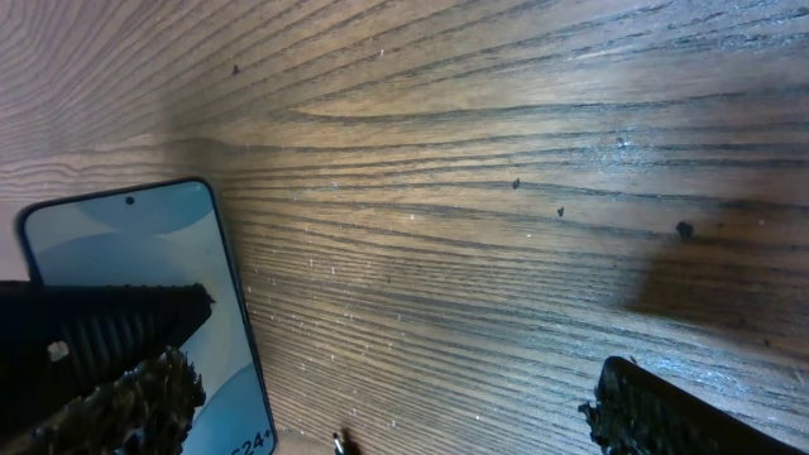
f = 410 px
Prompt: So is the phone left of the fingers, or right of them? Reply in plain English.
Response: To bring the tool in line with the phone, nudge it left.

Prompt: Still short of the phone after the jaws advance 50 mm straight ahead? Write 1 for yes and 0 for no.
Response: 1

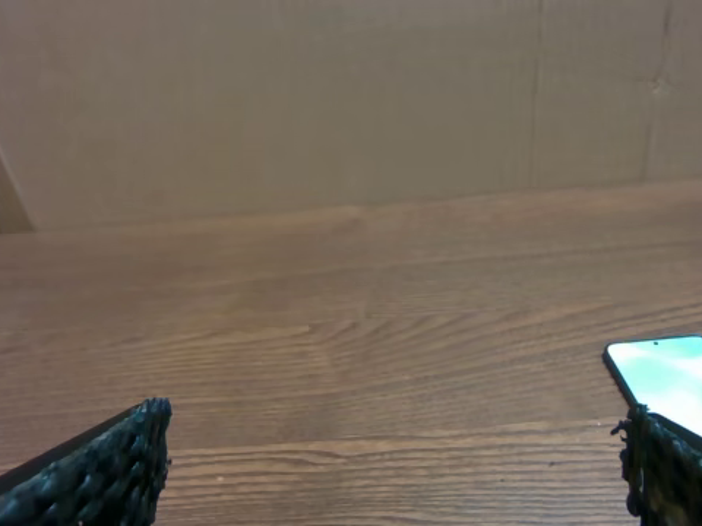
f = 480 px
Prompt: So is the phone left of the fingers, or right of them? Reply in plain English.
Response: To bring the tool in line with the phone, nudge it right.

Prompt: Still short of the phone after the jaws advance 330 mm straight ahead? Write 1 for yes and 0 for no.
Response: 0

